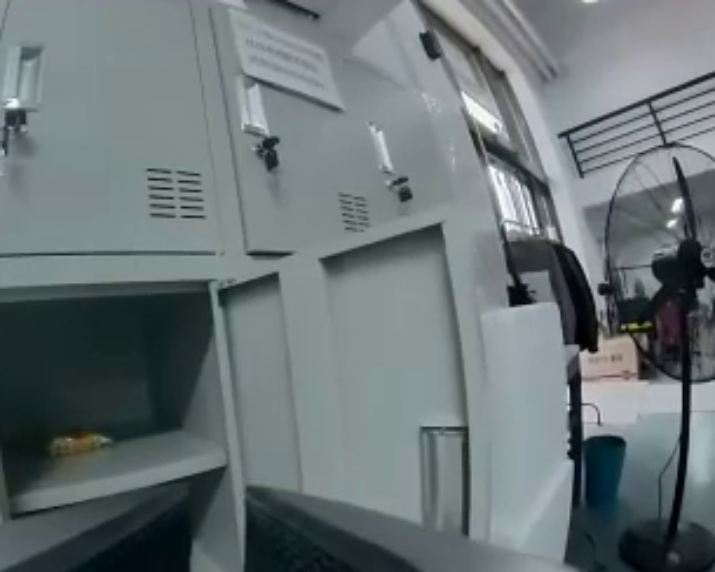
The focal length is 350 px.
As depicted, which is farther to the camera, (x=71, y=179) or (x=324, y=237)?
(x=324, y=237)

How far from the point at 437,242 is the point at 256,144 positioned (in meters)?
0.302

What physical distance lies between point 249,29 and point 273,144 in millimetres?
253

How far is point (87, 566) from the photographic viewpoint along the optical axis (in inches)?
1.75

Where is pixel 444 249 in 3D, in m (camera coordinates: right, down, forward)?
(0.062, -0.026, 0.268)

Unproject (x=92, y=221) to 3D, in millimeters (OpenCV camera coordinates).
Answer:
(-253, -71, 281)

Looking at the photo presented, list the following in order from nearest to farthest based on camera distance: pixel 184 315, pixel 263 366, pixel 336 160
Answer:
pixel 263 366, pixel 184 315, pixel 336 160

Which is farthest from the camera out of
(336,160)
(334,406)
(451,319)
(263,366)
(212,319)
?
(336,160)

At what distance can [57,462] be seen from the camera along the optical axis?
1.000 ft

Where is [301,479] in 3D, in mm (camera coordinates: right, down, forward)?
(-43, 183, 308)

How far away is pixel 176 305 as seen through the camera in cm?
50.6

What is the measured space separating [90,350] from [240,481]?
0.467m

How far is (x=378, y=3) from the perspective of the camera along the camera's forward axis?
4.779 ft

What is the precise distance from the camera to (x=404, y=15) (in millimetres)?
2368

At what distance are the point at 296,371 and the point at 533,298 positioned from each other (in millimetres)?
2240

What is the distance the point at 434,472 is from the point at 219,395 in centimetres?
27.5

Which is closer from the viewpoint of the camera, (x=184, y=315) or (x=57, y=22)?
(x=57, y=22)

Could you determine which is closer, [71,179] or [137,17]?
[71,179]

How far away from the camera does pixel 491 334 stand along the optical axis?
34.17 inches

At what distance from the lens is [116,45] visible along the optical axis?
33.2 cm

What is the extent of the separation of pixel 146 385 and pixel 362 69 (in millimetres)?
821

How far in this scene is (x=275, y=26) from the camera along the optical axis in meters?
0.552

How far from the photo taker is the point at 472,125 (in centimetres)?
339.5
